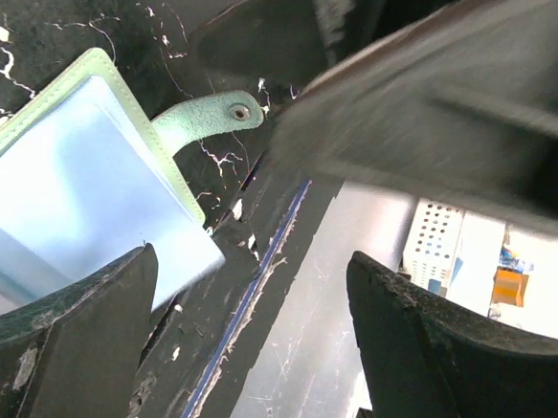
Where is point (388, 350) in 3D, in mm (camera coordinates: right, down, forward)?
(27, 36, 105)

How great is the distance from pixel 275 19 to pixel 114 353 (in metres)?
0.129

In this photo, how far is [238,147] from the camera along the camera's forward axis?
0.828ft

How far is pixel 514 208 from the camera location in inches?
3.97

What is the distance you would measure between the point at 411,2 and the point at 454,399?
144 mm

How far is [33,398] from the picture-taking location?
0.218ft

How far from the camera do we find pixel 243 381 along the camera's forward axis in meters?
0.310

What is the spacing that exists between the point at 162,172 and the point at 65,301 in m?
0.103

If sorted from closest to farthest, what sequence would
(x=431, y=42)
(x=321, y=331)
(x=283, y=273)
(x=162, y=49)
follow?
(x=431, y=42)
(x=162, y=49)
(x=283, y=273)
(x=321, y=331)

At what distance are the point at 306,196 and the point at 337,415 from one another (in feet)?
1.250

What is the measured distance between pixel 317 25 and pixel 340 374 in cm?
49.4

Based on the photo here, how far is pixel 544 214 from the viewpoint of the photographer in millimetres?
102

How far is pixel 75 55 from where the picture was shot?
0.484 ft

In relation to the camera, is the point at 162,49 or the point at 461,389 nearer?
the point at 461,389

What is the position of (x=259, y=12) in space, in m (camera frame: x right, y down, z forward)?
(-0.007, -0.074, 0.156)

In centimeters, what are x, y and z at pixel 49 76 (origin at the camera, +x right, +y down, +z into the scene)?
(-8.1, -4.7, 14.0)

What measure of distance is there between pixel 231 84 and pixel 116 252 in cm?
11.6

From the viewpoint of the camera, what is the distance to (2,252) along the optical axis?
12.9cm

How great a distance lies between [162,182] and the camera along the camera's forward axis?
0.187 metres

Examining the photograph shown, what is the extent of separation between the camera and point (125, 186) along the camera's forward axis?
0.553ft

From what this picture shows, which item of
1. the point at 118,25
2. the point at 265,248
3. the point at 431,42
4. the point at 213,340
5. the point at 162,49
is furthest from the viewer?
the point at 265,248

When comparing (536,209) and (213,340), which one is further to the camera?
(213,340)

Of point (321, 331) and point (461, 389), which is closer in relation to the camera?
point (461, 389)
